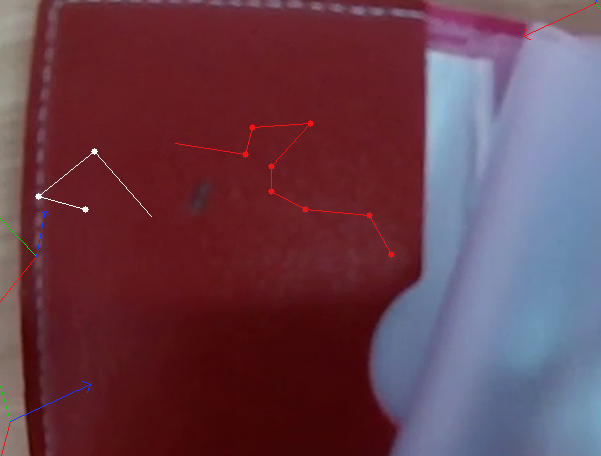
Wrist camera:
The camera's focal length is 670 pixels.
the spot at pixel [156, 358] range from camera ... 9.5 cm
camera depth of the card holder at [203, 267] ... 9.6 cm
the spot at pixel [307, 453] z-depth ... 9.5 cm
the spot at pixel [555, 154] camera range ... 9.1 cm
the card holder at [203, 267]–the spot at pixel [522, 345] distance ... 4.6 cm
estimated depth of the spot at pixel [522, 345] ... 8.9 cm
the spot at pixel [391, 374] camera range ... 9.5 cm
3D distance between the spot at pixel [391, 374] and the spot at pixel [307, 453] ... 1.7 cm
